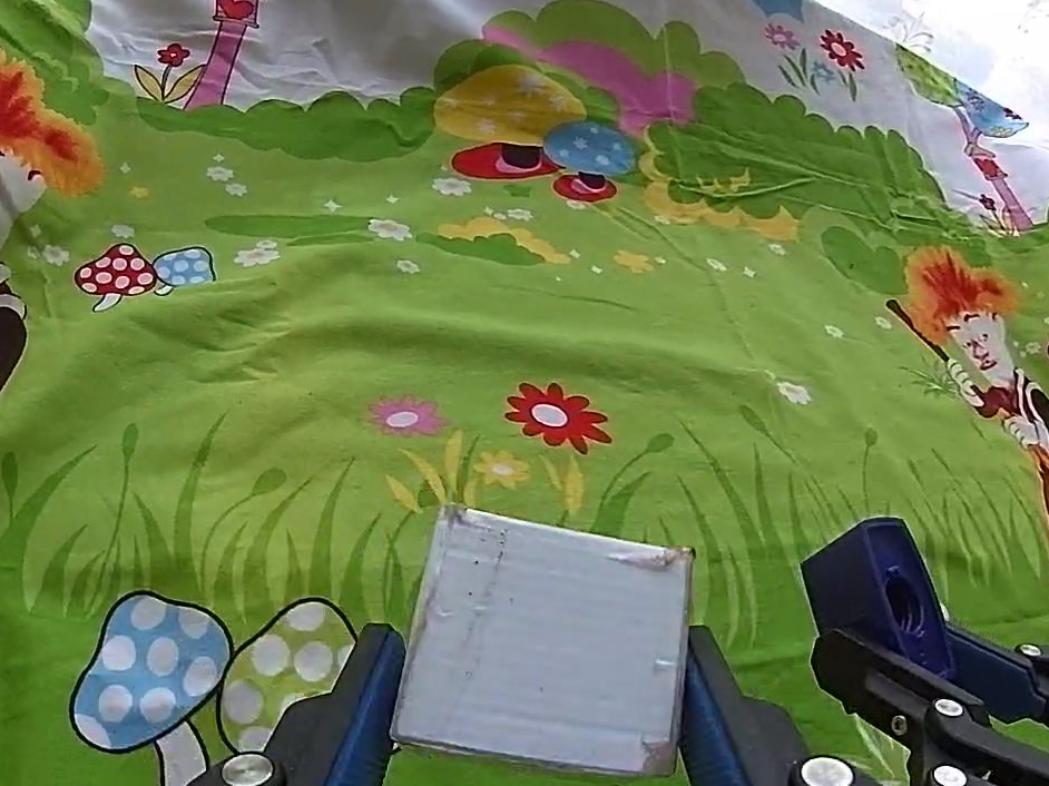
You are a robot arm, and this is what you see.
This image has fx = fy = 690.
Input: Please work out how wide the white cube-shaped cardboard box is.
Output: 4 centimetres.
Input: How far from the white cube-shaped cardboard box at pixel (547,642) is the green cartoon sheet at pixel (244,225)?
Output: 27 centimetres.
